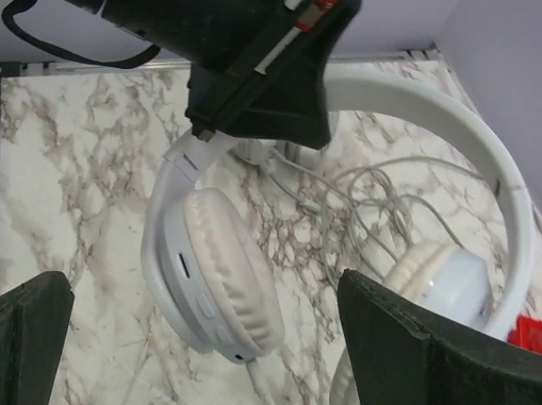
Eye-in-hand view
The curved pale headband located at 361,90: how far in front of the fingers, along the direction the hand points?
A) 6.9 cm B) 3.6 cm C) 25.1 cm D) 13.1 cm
D
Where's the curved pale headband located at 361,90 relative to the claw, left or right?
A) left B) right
B
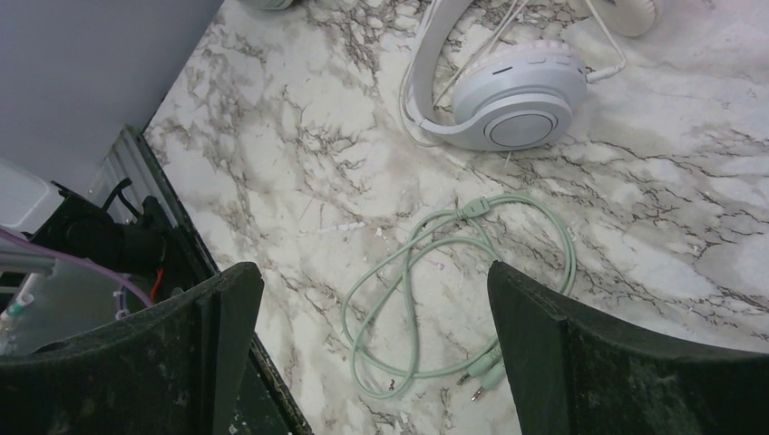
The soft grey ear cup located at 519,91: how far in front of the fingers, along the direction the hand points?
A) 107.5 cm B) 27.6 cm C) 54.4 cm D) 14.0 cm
D
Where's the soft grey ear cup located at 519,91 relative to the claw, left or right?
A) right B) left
A
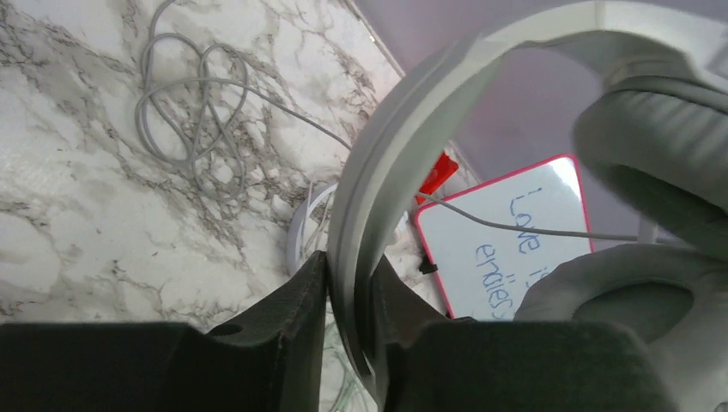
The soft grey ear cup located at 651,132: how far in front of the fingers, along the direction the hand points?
0.9 cm
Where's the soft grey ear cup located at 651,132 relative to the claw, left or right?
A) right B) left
A
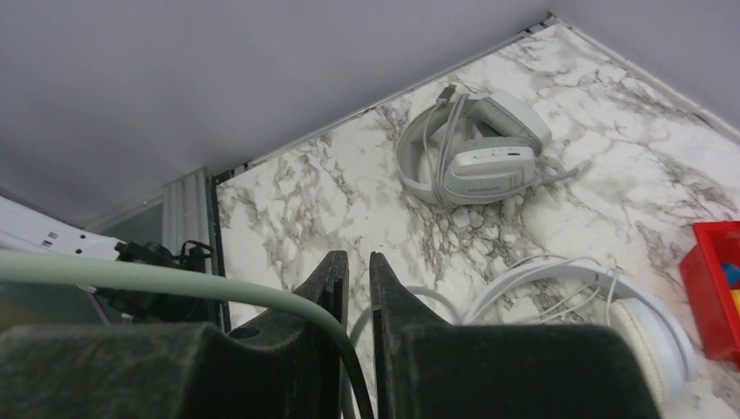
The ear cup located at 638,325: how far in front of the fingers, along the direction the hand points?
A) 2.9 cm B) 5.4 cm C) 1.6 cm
B
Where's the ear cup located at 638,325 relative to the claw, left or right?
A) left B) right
B
